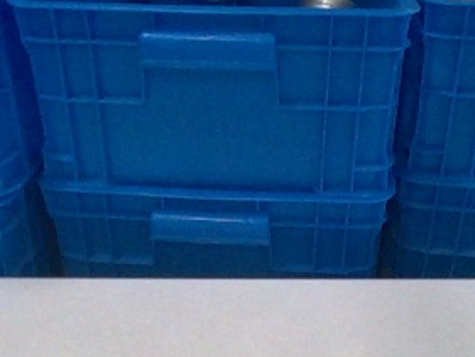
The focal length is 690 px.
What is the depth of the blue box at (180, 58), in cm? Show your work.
True size ≈ 29.1 cm
Edge pixels: (31, 54), (399, 65)
Apparent size = √((399 − 31)² + (65 − 54)²) = 368 px
Distance from the camera = focal length × true size ÷ apparent size = 690 × 29.1 ÷ 368 = 54.6 cm
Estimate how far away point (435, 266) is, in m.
0.666
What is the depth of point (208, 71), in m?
0.538
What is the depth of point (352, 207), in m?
0.595
